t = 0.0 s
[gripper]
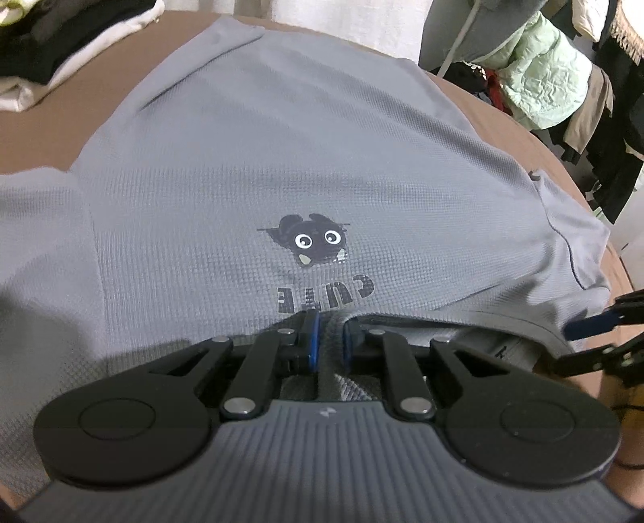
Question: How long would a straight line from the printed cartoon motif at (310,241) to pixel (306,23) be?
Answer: Roughly 76.7 centimeters

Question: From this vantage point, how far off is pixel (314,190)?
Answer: Roughly 20.0 centimeters

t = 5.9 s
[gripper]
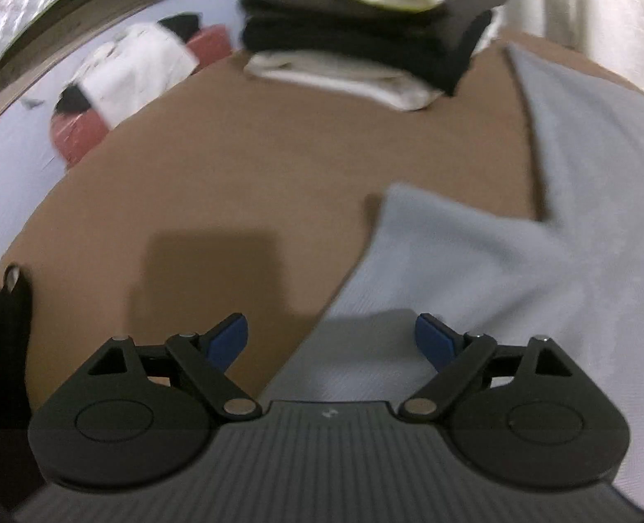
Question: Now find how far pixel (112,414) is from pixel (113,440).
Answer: Roughly 0.9 centimeters

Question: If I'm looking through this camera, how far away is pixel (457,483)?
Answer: Roughly 4.0 centimeters

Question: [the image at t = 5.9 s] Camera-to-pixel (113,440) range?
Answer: Roughly 4.6 centimeters

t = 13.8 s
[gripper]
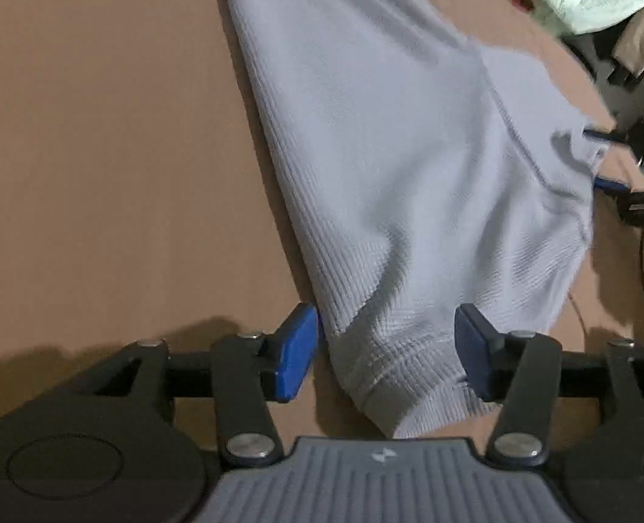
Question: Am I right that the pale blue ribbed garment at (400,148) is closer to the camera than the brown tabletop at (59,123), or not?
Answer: No

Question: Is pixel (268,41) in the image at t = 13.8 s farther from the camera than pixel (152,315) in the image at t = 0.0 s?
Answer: Yes

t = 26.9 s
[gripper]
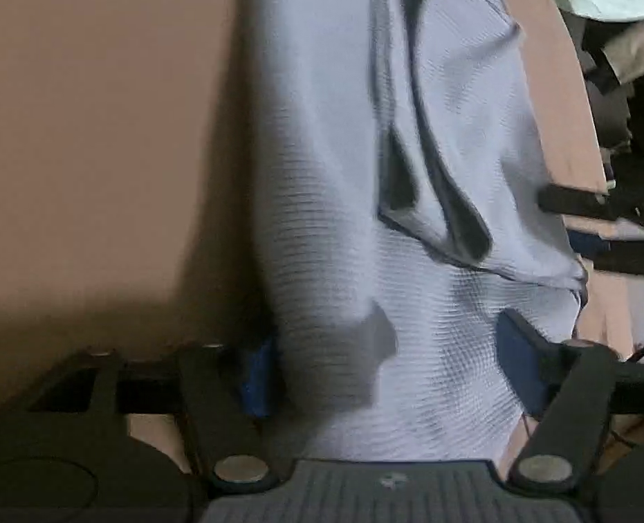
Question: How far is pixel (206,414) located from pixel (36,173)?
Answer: Roughly 6.6 centimeters

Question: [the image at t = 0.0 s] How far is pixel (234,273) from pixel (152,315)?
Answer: Roughly 4.9 centimeters

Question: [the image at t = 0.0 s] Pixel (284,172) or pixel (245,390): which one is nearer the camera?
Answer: Pixel (245,390)

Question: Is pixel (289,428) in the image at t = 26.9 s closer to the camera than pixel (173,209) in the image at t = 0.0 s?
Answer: Yes

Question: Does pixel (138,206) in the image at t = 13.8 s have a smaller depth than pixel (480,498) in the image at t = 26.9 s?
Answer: No

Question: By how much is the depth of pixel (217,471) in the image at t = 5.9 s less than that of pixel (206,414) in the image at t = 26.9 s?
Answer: 3.8 centimeters

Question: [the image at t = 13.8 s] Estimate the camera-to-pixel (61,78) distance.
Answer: Roughly 21.0 centimeters

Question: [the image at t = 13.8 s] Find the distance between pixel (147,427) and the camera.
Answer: Roughly 6.9 centimeters

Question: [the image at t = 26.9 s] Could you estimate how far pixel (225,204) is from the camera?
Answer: Roughly 14.5 centimeters

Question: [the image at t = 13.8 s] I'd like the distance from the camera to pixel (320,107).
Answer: Roughly 28.2 centimeters

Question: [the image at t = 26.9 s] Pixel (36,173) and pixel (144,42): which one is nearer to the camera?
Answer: Pixel (36,173)

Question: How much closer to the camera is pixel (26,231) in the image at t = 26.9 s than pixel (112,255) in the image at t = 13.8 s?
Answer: 8.2 centimeters

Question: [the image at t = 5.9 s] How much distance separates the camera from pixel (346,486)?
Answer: Roughly 4.2 centimeters

